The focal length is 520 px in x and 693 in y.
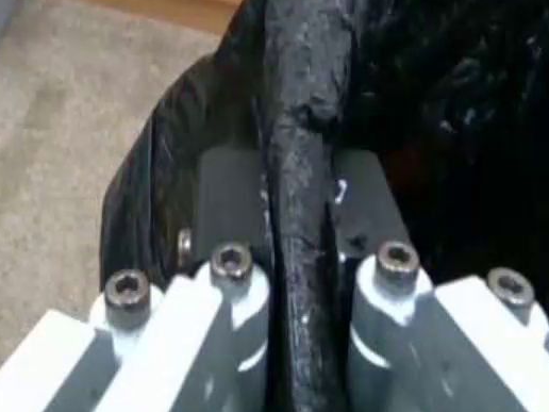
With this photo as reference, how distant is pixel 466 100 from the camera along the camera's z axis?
214 millimetres

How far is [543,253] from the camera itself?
0.249 m

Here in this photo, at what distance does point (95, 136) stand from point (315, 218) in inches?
25.02

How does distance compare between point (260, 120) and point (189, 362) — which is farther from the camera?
point (260, 120)

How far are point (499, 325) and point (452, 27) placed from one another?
0.136 metres

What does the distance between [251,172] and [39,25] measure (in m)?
0.815

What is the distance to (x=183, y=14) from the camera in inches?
34.54

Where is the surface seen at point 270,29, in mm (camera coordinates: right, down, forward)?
(-1, -32, 122)

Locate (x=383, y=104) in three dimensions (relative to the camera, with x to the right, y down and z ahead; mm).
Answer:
(41, -29, 200)

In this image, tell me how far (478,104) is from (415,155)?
2.9cm

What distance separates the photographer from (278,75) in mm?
115

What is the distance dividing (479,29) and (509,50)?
1.9 cm

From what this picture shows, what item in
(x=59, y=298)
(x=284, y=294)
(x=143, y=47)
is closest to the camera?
(x=284, y=294)

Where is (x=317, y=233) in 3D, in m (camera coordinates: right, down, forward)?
(0.008, 0.004, 0.102)

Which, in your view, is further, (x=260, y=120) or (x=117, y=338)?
(x=260, y=120)

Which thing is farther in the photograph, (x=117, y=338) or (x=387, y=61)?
(x=387, y=61)

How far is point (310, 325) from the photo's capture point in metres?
0.094

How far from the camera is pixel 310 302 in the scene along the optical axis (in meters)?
0.096

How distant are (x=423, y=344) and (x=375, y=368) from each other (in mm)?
10

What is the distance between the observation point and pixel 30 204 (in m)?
0.592

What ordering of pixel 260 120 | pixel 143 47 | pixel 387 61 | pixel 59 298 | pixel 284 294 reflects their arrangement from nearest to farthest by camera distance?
pixel 284 294 < pixel 260 120 < pixel 387 61 < pixel 59 298 < pixel 143 47

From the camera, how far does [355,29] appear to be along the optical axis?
0.127 meters

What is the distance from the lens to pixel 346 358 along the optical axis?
9.7cm
